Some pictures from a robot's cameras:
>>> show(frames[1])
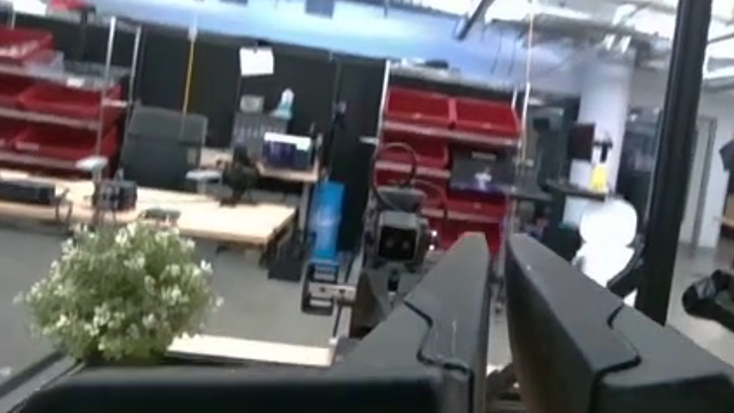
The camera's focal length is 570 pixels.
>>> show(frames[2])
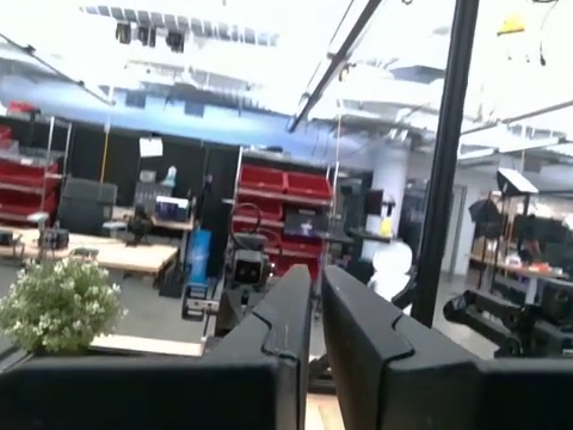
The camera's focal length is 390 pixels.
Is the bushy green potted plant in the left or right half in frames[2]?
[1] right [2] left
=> [2] left
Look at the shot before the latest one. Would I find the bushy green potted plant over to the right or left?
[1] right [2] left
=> [2] left
